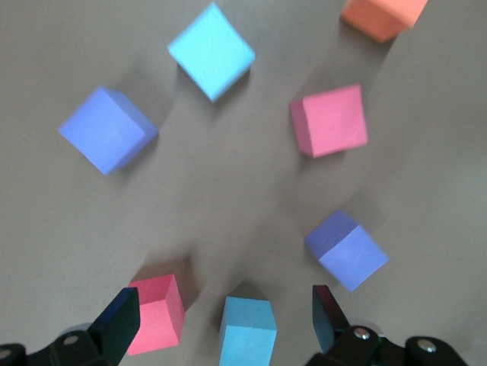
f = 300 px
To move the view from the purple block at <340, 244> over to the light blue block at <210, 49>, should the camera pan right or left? Left
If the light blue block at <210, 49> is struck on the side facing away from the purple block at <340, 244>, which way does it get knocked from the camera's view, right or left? Right
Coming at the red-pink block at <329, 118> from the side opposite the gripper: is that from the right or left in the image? Right
